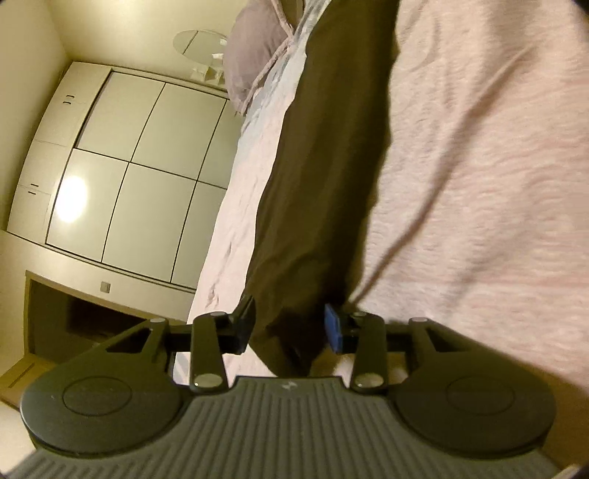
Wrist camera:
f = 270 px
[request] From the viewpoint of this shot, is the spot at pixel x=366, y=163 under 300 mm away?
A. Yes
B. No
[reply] A
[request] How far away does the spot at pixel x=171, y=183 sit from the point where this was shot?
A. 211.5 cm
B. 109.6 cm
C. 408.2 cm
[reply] A
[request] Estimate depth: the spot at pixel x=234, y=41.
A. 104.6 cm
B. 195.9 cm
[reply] A
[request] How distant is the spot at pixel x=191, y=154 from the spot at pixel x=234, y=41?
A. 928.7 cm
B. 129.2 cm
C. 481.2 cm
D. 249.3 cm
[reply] B
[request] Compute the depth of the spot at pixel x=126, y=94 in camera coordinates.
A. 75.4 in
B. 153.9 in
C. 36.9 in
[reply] A
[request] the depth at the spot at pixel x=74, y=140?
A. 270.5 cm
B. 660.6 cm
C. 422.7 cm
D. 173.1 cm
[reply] D
